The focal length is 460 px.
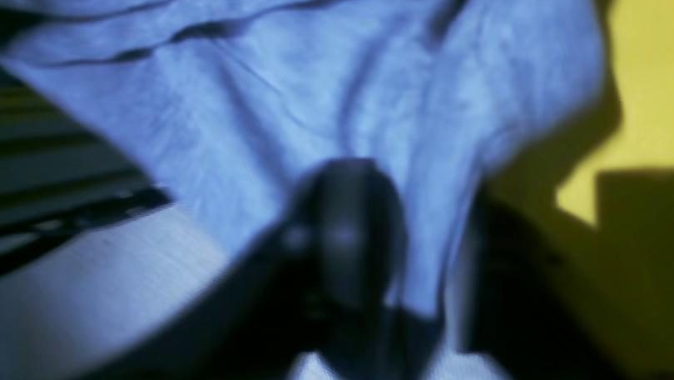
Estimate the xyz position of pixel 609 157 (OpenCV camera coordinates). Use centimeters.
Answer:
(6.7, -0.8, 10.5)

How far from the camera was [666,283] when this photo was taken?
0.347 ft

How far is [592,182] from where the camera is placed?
0.107 metres

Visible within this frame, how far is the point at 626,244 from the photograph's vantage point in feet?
0.354

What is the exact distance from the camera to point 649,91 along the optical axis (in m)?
0.107

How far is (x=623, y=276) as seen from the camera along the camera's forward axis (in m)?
0.110

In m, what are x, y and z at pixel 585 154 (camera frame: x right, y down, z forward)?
(0.062, -0.009, 0.107)

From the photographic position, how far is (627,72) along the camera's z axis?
108mm

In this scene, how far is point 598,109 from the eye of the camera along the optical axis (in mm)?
105

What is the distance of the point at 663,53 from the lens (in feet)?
0.342

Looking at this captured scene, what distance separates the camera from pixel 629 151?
105mm

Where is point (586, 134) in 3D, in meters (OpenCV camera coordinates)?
(0.061, -0.014, 0.105)
